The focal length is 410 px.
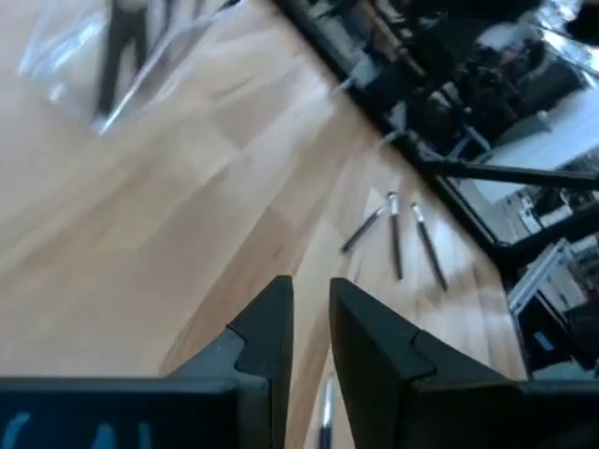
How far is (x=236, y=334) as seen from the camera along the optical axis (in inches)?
2.77

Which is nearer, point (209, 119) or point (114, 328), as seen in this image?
point (114, 328)

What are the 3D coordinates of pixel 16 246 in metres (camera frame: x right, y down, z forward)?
(-0.112, 0.009, 0.154)

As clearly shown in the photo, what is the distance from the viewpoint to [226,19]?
43.6cm

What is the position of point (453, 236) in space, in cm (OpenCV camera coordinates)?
(23.5, 1.8, 62.7)

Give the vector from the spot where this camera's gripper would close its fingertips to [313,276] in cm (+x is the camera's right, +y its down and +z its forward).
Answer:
(0.5, 1.8, 18.4)

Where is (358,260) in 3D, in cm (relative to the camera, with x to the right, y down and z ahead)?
(5.2, 3.1, 36.0)

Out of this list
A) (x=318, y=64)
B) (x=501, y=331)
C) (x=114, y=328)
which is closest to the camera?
(x=114, y=328)

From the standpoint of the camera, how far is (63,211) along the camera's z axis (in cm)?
17.6

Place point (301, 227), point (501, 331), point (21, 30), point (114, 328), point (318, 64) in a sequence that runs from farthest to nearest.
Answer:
1. point (318, 64)
2. point (501, 331)
3. point (301, 227)
4. point (21, 30)
5. point (114, 328)

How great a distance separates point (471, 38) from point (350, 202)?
1.069 ft

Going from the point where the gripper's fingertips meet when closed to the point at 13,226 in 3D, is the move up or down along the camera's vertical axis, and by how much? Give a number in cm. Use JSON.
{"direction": "up", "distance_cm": 1.9}

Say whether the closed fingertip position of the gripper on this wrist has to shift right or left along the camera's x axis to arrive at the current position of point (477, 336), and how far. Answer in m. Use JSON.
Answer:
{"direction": "right", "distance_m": 0.200}

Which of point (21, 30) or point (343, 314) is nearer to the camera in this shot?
point (343, 314)

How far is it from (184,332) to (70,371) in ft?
0.176

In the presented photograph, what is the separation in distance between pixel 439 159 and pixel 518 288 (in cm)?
24.4

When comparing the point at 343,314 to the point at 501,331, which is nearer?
the point at 343,314

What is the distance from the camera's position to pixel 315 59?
23.48 inches

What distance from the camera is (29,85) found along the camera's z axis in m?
0.199

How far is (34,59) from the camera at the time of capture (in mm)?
210

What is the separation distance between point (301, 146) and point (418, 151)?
1.086 ft

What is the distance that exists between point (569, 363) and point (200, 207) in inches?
32.30

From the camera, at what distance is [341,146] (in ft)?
1.579

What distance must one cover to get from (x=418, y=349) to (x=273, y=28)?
0.548m

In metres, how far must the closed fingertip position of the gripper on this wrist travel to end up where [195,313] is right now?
0.110

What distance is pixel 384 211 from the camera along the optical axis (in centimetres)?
46.9

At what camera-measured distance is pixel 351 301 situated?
3.53 inches
